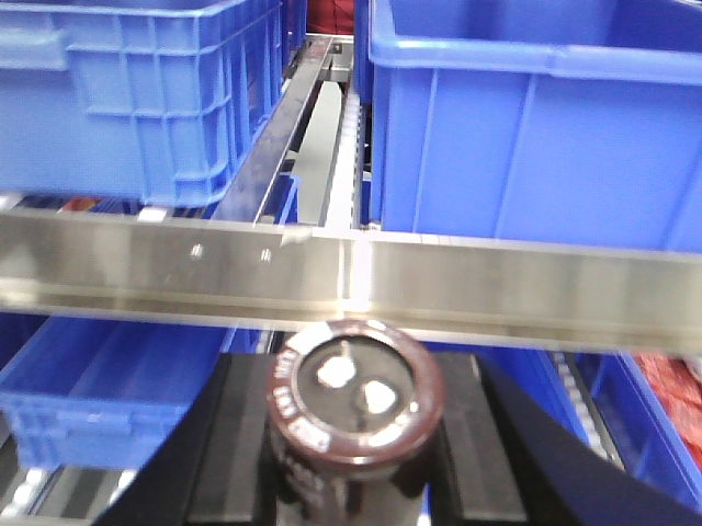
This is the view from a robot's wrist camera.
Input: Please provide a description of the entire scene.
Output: Large blue plastic containers stand behind and above a wide horizontal metal beam, with further blue surfaces visible below it. Metal rails run between the containers towards the back. In the foreground, a dark device with a glossy rounded end extends into view from the bottom edge.
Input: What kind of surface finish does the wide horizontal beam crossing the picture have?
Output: The beam has a smooth, shiny metallic finish with blurred light reflections.
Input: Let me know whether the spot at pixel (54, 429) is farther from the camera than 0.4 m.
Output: Yes.
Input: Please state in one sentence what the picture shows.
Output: The picture shows a rounded, shiny device at the bottom centre in front of a metal frame holding blue plastic containers.
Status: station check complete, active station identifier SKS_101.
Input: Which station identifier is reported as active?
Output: The active station identifier is SKS_101.
